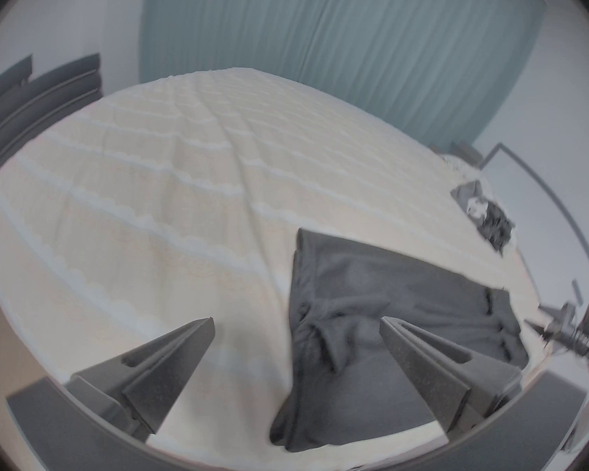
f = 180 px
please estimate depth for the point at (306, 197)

Somewhere near 23.4 cm.

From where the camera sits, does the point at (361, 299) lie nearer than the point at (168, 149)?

yep

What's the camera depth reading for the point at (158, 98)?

About 30.0 cm from the camera.

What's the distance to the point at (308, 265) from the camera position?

Around 16.0 cm.

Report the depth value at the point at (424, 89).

About 99.6 cm.

